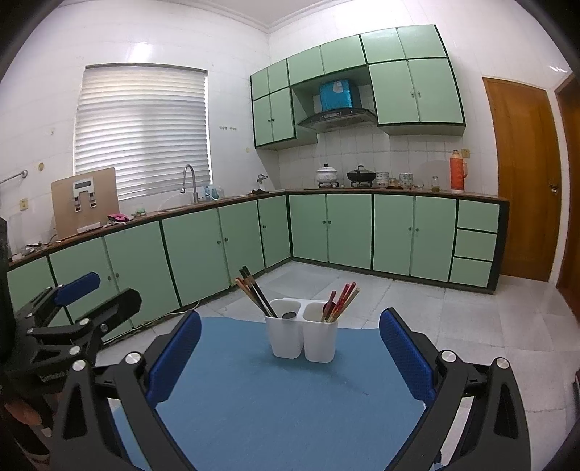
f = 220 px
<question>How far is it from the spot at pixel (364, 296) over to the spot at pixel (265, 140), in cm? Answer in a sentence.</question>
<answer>The spot at pixel (364, 296) and the spot at pixel (265, 140) are 202.6 cm apart.</answer>
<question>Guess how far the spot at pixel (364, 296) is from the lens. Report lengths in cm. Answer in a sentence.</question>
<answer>The range from the camera to the spot at pixel (364, 296) is 162.1 cm.</answer>
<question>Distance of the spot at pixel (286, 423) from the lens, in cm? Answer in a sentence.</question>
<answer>The distance from the camera to the spot at pixel (286, 423) is 29.2 cm.</answer>
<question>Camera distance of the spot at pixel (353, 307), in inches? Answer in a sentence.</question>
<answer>In camera coordinates, the spot at pixel (353, 307) has a depth of 59.5 in.</answer>
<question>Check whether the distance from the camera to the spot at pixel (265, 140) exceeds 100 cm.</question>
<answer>Yes</answer>
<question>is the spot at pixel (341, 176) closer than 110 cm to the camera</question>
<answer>No</answer>
